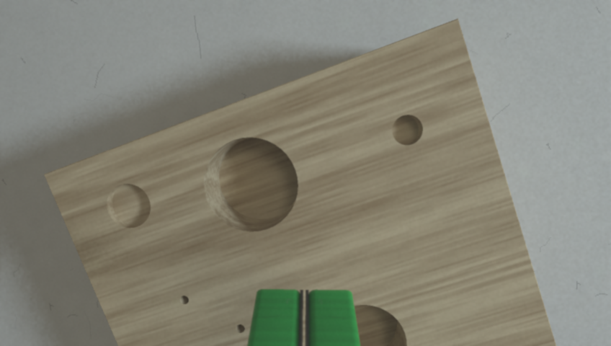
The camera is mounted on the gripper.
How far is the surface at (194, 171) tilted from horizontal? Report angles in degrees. 0
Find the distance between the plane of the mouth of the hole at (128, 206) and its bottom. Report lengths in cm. 0.4
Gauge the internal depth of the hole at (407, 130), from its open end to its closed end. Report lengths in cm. 0.7
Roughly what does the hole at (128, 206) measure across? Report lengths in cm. 2.2
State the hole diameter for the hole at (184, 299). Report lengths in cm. 0.5
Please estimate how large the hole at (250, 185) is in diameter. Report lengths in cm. 4.6
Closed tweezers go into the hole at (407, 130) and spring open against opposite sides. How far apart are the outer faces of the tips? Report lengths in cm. 1.4
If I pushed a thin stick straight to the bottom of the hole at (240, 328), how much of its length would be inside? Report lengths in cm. 0.6
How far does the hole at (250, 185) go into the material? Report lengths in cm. 2.4
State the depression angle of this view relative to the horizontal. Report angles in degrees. 83
